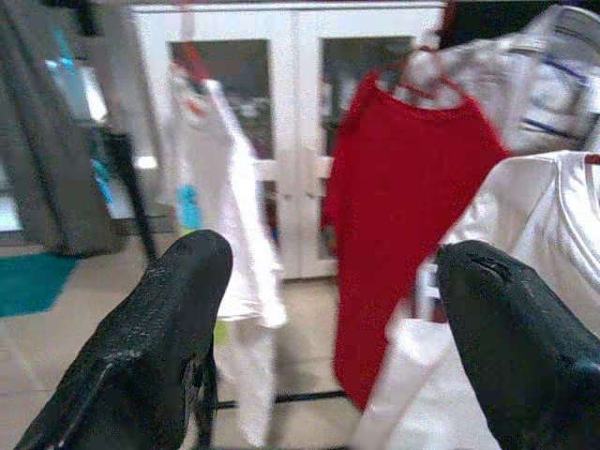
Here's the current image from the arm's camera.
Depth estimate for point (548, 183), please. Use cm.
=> Approximately 32.3 cm.
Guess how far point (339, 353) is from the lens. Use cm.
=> Approximately 85.7 cm.
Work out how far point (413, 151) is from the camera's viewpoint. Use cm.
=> Approximately 53.0 cm.
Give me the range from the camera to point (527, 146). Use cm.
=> Approximately 51.6 cm.
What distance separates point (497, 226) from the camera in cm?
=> Approximately 39.0 cm.
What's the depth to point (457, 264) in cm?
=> Approximately 9.0 cm.
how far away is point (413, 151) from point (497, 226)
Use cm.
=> Approximately 18.1 cm.
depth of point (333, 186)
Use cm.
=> Approximately 69.1 cm.
